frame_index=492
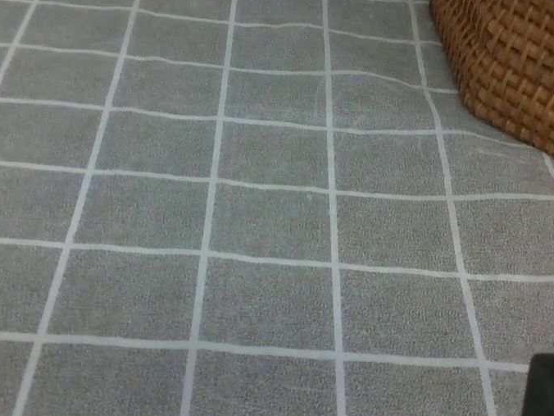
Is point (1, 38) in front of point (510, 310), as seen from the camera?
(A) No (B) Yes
(A) No
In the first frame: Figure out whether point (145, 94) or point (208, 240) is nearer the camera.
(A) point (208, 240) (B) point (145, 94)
(A) point (208, 240)
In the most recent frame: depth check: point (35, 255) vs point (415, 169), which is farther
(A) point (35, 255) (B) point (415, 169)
(B) point (415, 169)
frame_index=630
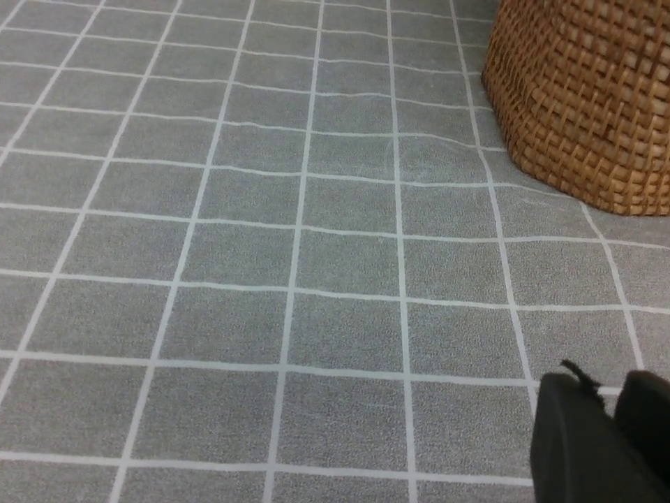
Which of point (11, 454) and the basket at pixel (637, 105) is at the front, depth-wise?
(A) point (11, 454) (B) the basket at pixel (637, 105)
(A) point (11, 454)
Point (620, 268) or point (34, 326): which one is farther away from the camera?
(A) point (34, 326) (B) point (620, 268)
(B) point (620, 268)
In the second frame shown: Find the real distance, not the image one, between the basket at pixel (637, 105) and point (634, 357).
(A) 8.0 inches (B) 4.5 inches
(B) 4.5 inches
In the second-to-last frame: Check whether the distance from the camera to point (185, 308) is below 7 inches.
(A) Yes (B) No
(B) No
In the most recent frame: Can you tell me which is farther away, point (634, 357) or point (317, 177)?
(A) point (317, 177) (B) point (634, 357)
(A) point (317, 177)
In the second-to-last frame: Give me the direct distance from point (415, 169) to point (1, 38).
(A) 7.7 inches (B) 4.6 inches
(A) 7.7 inches
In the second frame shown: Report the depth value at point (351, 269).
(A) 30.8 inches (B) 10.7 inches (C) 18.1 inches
(B) 10.7 inches
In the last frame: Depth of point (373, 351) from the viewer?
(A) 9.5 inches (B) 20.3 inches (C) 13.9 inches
(A) 9.5 inches
